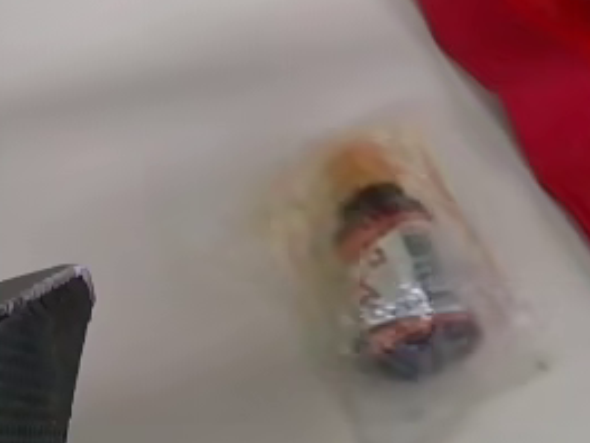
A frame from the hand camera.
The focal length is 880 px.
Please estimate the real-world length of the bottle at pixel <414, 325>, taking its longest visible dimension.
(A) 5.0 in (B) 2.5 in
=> (B)
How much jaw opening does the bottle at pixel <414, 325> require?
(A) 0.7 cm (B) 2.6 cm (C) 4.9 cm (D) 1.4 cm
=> (B)
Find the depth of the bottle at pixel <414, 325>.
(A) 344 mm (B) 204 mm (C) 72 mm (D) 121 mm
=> (B)
